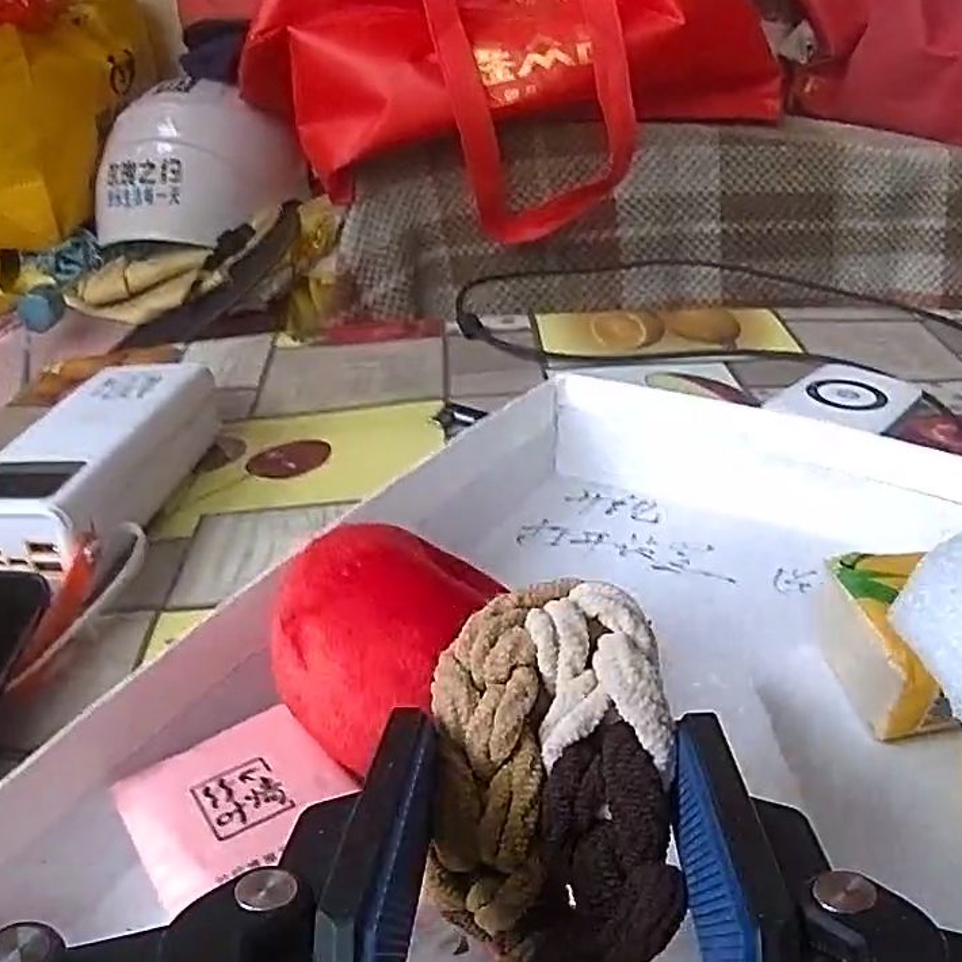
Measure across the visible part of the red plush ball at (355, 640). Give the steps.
True span ≈ 4.6 cm
Edge pixels: (302, 727), (419, 538)
Apparent span = sqrt((419 - 302)^2 + (727 - 538)^2) = 222 px
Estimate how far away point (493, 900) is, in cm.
10.7
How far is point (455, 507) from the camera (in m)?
0.27
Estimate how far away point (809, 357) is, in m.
0.45
